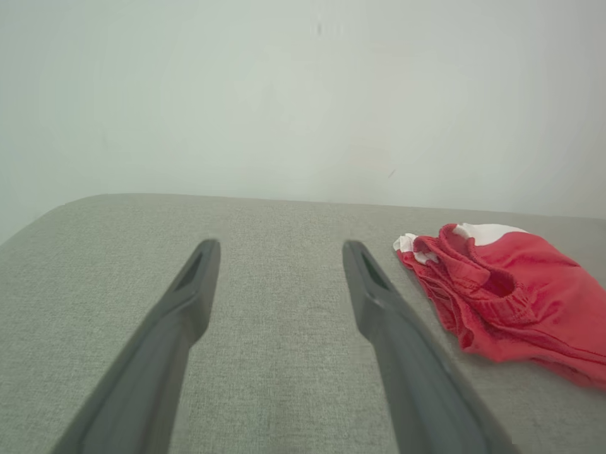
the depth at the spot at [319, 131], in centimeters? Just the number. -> 61.0
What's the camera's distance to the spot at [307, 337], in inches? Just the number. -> 9.3
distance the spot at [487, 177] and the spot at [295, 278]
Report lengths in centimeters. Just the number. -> 58.7
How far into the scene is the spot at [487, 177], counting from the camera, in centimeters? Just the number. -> 69.2
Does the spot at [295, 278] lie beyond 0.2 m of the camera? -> yep
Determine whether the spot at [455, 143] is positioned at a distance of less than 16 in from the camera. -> nope
